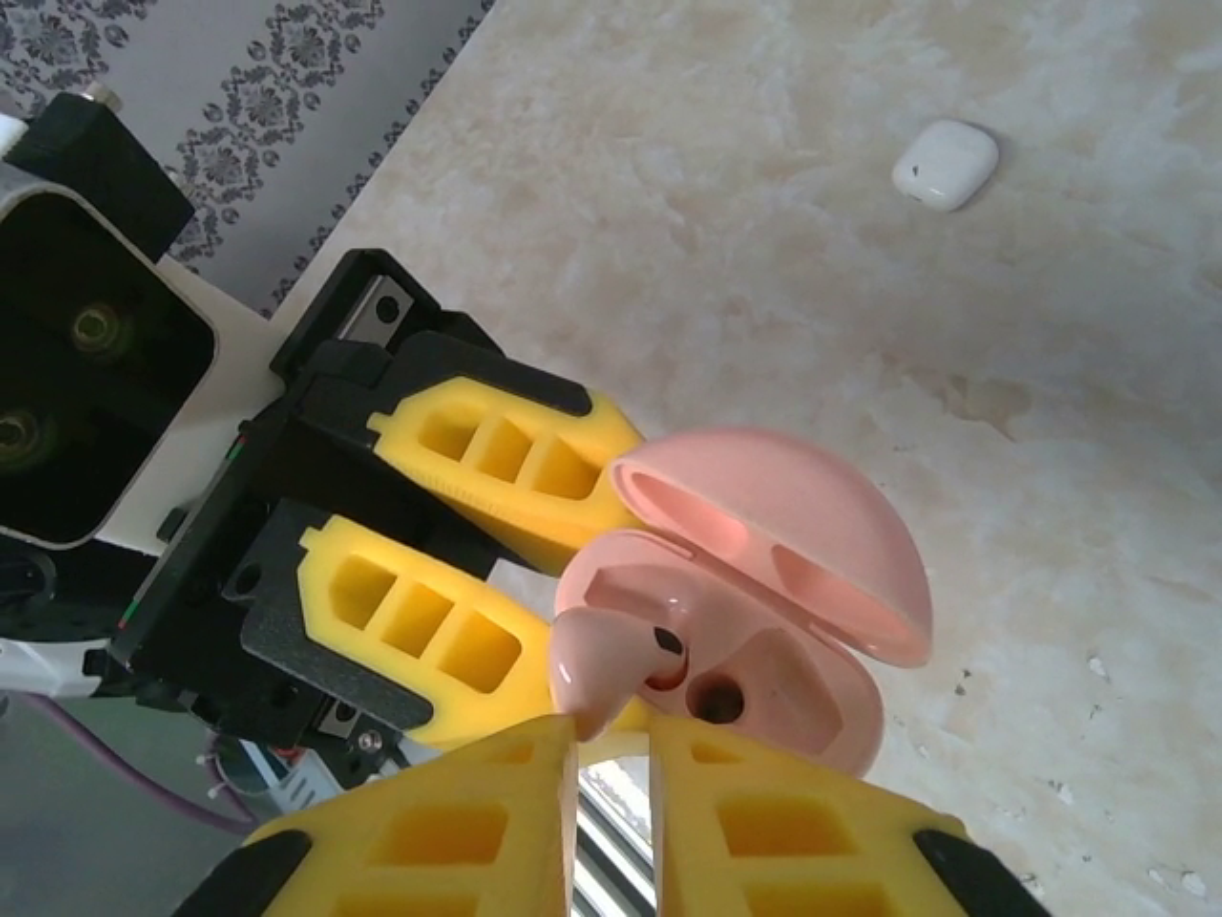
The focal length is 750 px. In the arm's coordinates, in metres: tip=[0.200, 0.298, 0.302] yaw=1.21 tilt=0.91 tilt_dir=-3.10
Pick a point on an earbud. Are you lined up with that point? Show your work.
Earbud: at (608, 654)
Where the gripper would land if it went straight down: (618, 750)
Gap right in the picture: about 0.001 m
Gap up in the picture: about 0.011 m
Picture right, in the arm's axes = (cos(yaw), sin(yaw)) = (cos(1.21), sin(1.21)) = (0.353, 0.936)
Picture up, in the arm's axes = (-sin(yaw), cos(yaw)) = (-0.936, 0.353)
Move = gap right * picture right + gap up * picture up = 0.001 * (0.353, 0.936) + 0.011 * (-0.936, 0.353) = (-0.010, 0.005) m
Target = tip + move = (0.200, 0.298) + (-0.010, 0.005) = (0.190, 0.303) m
Distance to move = sqrt((-0.010)^2 + 0.005^2) = 0.011 m
Lined up (within 0.02 m)? 0.011 < 0.02, so yes
